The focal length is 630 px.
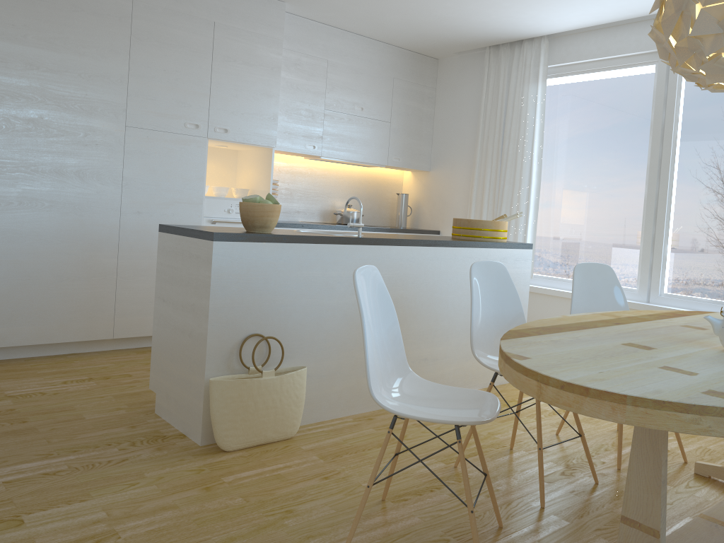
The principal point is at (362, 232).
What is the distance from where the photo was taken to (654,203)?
4760 millimetres

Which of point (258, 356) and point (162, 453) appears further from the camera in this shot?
point (258, 356)

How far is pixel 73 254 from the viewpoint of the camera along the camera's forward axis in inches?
160

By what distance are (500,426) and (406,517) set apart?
121 cm

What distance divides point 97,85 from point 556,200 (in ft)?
12.3

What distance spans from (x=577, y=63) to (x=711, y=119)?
1.21 metres

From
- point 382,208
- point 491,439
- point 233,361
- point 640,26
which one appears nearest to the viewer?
point 233,361

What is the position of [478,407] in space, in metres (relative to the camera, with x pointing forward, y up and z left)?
(2.09, -0.59, -0.39)

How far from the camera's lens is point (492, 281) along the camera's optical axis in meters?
2.90

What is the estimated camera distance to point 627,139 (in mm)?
4971

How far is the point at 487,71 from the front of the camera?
5856 mm

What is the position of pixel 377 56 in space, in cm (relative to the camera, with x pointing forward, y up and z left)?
(589, 166, -14)

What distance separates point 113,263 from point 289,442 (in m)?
2.06

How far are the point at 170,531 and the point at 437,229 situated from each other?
464 cm

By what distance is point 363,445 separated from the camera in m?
2.92

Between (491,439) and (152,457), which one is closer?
(152,457)

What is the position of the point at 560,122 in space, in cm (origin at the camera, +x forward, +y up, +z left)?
(543, 95, -172)

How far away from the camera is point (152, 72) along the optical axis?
4.32 metres

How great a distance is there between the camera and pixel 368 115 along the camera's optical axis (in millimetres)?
5876

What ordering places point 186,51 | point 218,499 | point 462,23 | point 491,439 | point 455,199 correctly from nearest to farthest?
point 218,499 → point 491,439 → point 186,51 → point 462,23 → point 455,199

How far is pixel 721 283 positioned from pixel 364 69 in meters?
3.43

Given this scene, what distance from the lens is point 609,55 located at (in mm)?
5009

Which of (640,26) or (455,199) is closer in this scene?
(640,26)
